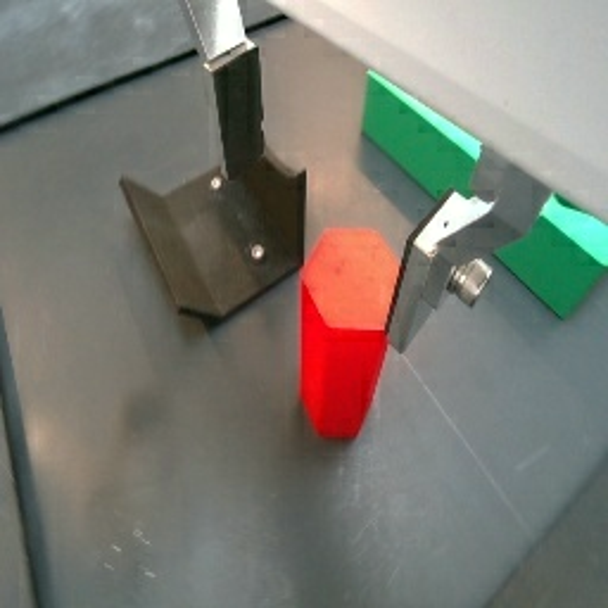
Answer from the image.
distance camera to point (136,143) (meters) = 0.382
distance camera to point (127,229) (meters) = 0.329
distance camera to point (442,184) (meters) = 0.328
distance camera to point (103,174) (meters) = 0.361
distance camera to point (321,74) (meters) = 0.437
distance camera to point (155,485) (meters) = 0.232
